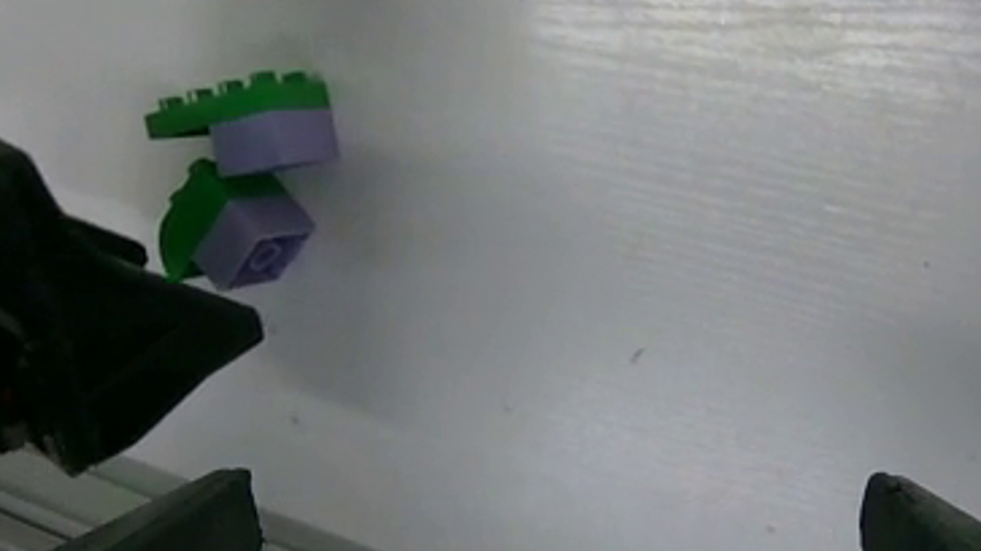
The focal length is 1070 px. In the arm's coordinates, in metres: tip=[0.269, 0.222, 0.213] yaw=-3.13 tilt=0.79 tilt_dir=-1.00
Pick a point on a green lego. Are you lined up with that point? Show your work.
Green lego: pixel (185, 114)
Spot straight below the gripper: (892, 300)
Gap right in the picture ~ -0.249 m
Gap up in the picture ~ 0.054 m
Picture right, in the arm's axes = (cos(yaw), sin(yaw)) = (cos(-3.13), sin(-3.13)) = (-1.000, -0.012)
Picture up, in the arm's axes = (-sin(yaw), cos(yaw)) = (0.012, -1.000)
Move = gap right * picture right + gap up * picture up = -0.249 * (-1.000, -0.012) + 0.054 * (0.012, -1.000) = (0.250, -0.051) m
New position = tip + move = (0.269, 0.222) + (0.250, -0.051) = (0.519, 0.171) m
Distance to move = sqrt(0.250**2 + (-0.051)**2) = 0.255 m
Lined up (within 0.02 m)? 0.255 >= 0.02, so no
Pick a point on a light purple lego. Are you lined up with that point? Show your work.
Light purple lego: pixel (287, 139)
Spot straight below the gripper: (892, 300)
Gap right in the picture ~ -0.207 m
Gap up in the picture ~ 0.045 m
Picture right, in the arm's axes = (cos(yaw), sin(yaw)) = (cos(-3.13), sin(-3.13)) = (-1.000, -0.012)
Picture up, in the arm's axes = (-sin(yaw), cos(yaw)) = (0.012, -1.000)
Move = gap right * picture right + gap up * picture up = -0.207 * (-1.000, -0.012) + 0.045 * (0.012, -1.000) = (0.208, -0.043) m
New position = tip + move = (0.269, 0.222) + (0.208, -0.043) = (0.477, 0.179) m
Distance to move = sqrt(0.208**2 + (-0.043)**2) = 0.212 m
Lined up (within 0.02 m)? 0.212 >= 0.02, so no
